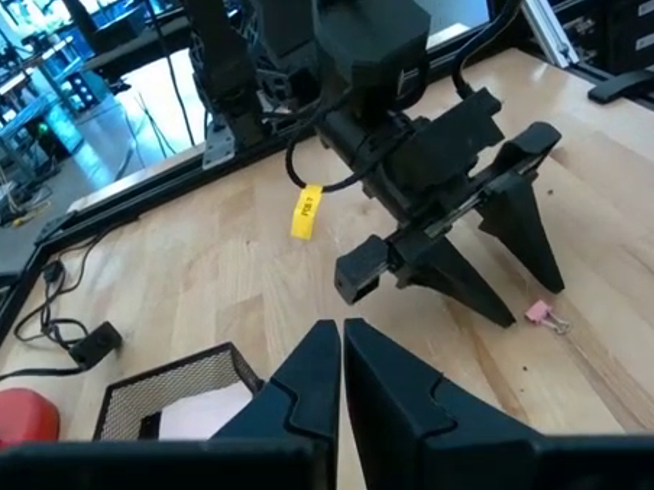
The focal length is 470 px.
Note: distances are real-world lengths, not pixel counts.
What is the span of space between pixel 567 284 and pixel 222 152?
1.629 feet

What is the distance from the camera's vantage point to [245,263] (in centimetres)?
47.2

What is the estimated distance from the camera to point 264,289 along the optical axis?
0.430 m

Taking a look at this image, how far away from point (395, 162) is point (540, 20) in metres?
0.391

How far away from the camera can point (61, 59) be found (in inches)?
171.12

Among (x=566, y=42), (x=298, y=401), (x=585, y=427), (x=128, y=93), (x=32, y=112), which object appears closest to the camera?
(x=298, y=401)

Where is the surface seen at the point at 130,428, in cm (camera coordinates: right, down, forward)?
(-14.7, 13.8, 33.7)

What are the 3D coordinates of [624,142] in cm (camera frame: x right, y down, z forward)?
(24.5, -8.5, 40.6)

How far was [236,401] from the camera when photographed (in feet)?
1.080

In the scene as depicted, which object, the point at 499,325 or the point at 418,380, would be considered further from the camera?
the point at 499,325

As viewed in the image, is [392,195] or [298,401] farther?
[392,195]

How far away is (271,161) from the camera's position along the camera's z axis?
0.637 metres

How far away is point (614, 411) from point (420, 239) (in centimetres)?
13.5

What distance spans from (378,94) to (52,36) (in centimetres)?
509.9

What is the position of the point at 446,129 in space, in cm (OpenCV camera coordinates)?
(6.7, -6.6, 27.4)

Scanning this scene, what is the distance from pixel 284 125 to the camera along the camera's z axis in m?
0.663

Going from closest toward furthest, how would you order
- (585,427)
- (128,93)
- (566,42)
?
(585,427), (566,42), (128,93)

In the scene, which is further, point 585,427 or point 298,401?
point 585,427

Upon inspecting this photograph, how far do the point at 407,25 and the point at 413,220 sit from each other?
0.374 ft

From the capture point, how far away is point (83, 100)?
455.2cm

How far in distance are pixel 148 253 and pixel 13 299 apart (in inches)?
7.96

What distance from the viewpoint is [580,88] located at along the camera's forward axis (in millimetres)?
495

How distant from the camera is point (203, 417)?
33.1 centimetres
